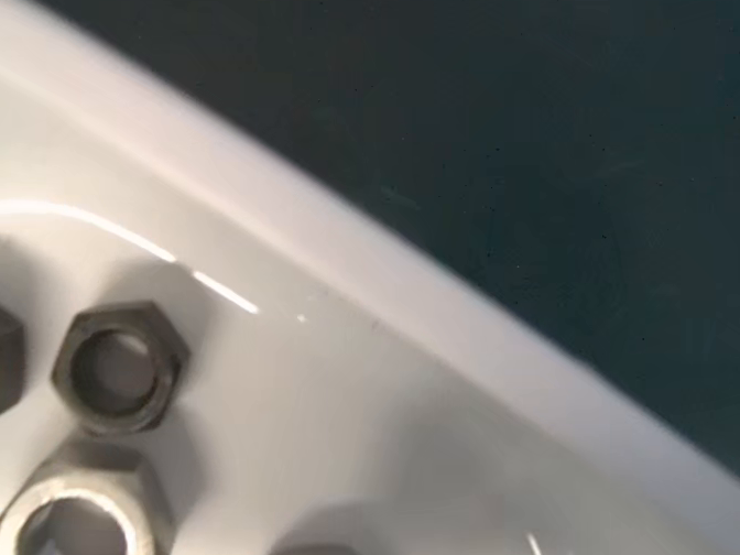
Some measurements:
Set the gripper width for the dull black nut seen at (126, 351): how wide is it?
That'd be about 1.8 cm.
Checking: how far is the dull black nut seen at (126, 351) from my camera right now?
About 11.6 cm from the camera.
